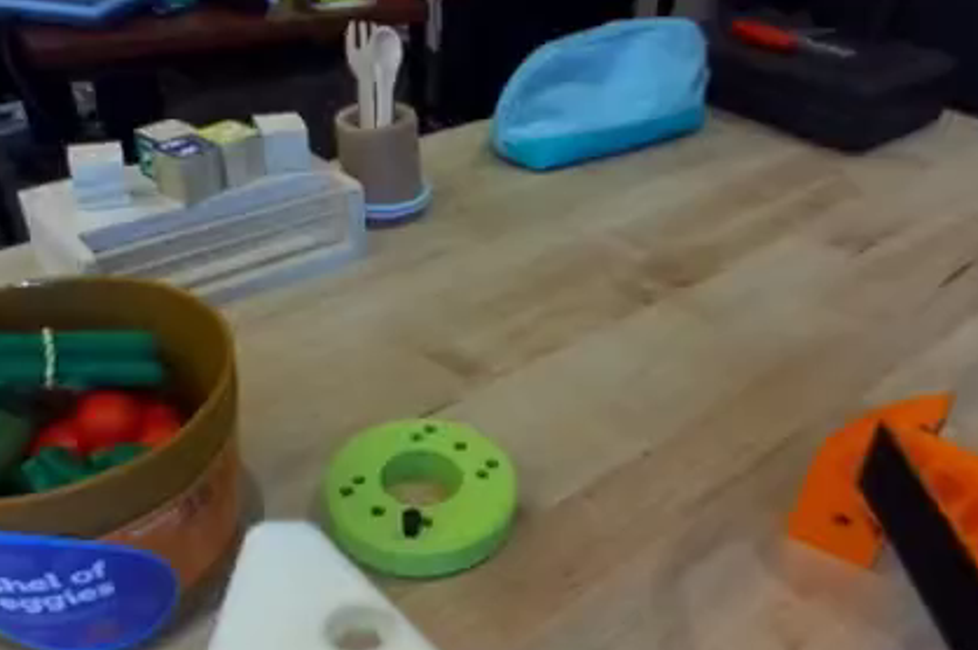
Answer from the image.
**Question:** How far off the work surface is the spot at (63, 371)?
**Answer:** ~8.2 centimeters

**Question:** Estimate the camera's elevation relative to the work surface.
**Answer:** ~28.5 centimeters

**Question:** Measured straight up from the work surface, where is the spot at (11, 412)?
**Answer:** ~7.0 centimeters

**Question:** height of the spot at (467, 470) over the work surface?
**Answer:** ~1.9 centimeters

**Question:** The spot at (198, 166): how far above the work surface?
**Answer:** ~7.3 centimeters

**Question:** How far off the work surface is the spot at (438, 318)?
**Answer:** ~0.0 centimeters

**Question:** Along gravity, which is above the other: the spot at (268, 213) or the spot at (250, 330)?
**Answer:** The spot at (268, 213)

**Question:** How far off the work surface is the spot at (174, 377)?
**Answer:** ~5.9 centimeters

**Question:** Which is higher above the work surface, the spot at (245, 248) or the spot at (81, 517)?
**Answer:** The spot at (81, 517)

